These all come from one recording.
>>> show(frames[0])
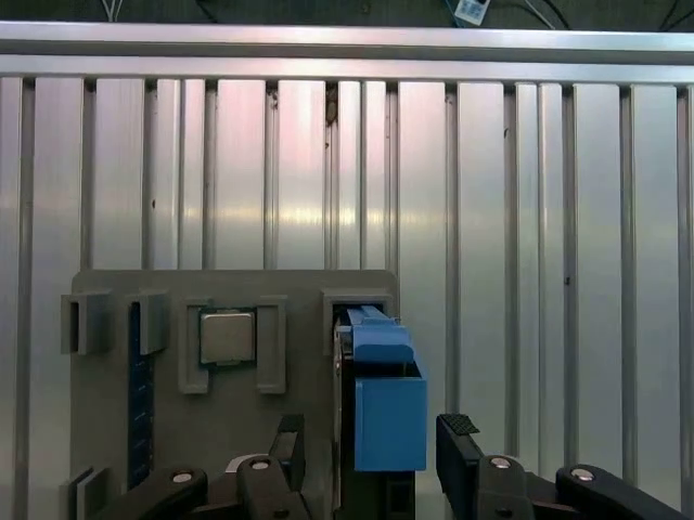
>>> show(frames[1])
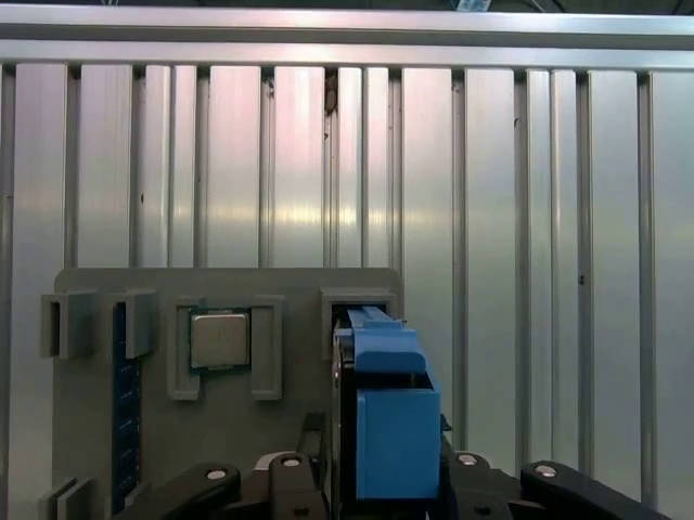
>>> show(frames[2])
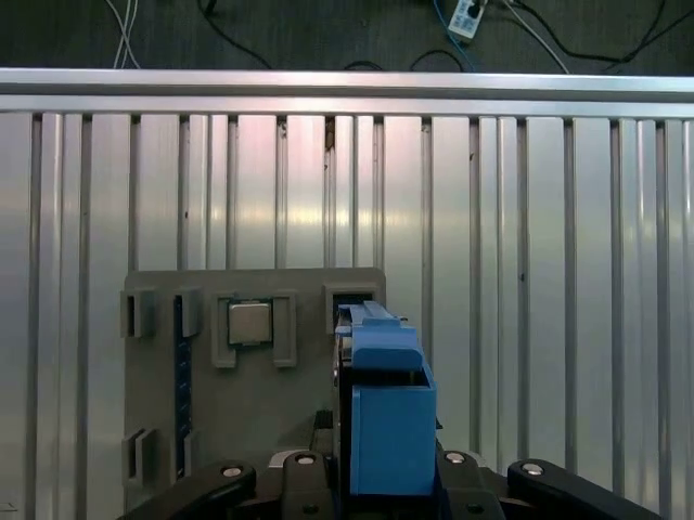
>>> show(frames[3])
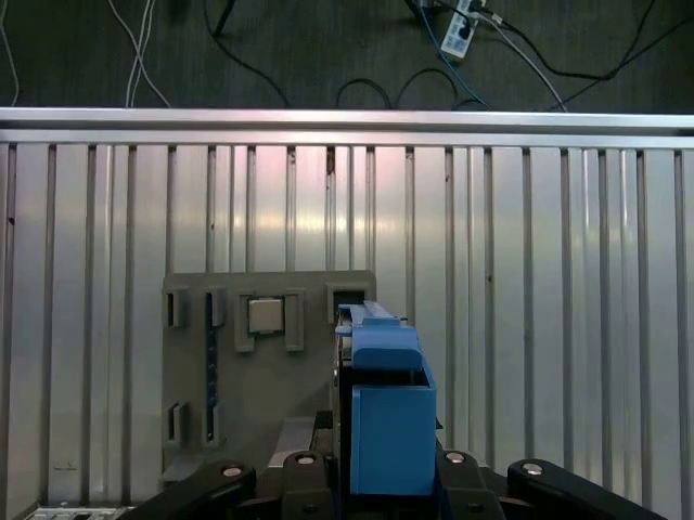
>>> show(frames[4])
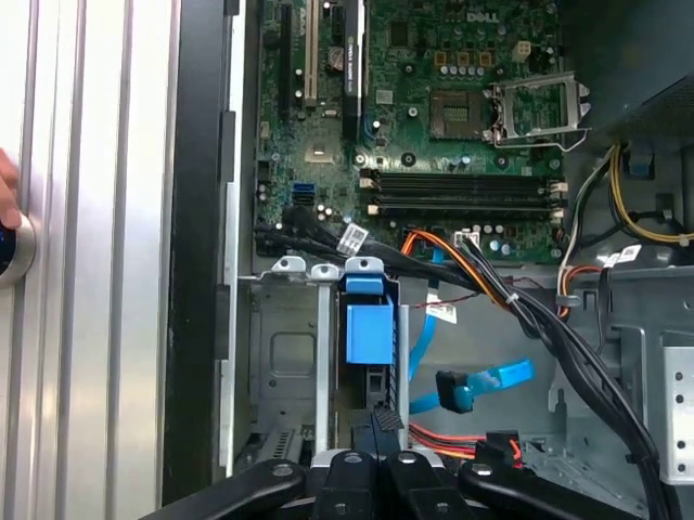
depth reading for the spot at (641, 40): 267 millimetres.
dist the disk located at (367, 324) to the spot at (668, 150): 317 millimetres.
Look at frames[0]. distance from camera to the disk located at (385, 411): 121 millimetres.
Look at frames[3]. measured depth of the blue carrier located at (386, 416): 108 millimetres.
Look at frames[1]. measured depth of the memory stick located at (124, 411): 235 millimetres.
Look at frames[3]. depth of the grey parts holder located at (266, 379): 415 millimetres.
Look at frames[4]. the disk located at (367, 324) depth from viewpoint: 195 millimetres.
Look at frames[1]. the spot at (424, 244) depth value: 267 millimetres.
